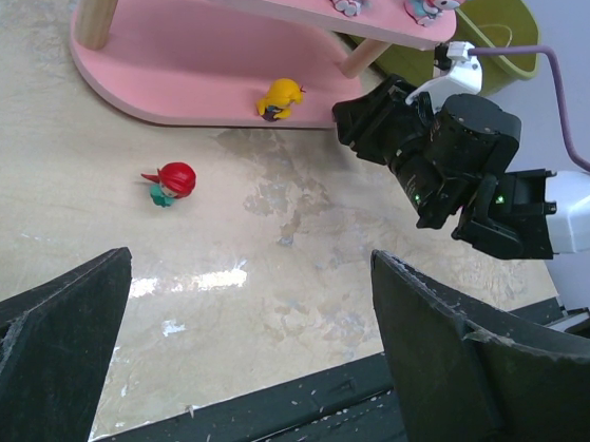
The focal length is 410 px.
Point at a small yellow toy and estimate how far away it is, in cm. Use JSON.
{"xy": [284, 93], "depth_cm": 44.6}
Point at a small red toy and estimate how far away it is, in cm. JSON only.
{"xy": [174, 183], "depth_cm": 37.0}
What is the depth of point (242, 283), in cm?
41.4
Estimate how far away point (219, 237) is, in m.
0.422
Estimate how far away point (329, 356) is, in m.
0.432
